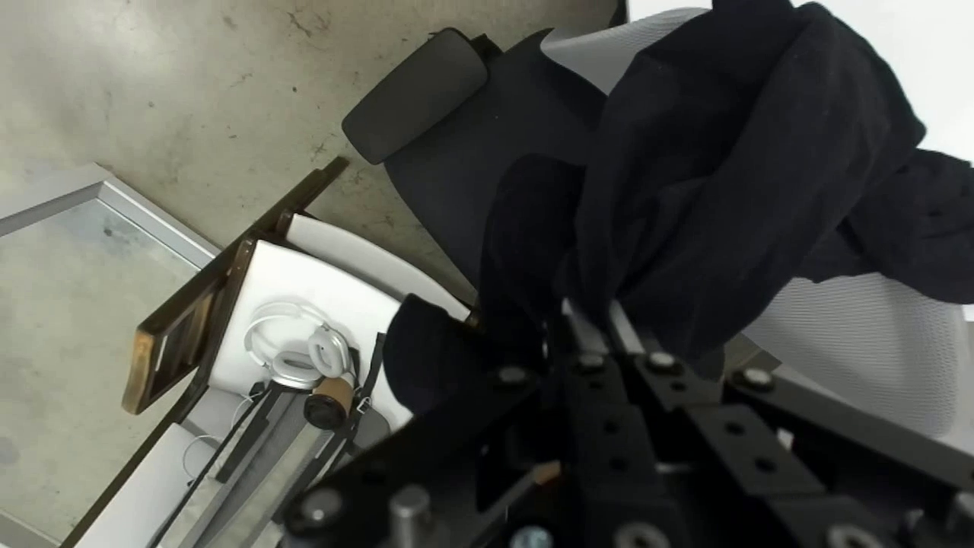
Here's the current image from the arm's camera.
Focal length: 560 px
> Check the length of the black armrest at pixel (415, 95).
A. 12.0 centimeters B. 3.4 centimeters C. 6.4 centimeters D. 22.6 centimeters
D
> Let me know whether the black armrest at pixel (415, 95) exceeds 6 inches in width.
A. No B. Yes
A
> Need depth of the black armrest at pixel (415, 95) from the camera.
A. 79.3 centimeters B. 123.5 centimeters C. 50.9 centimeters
A
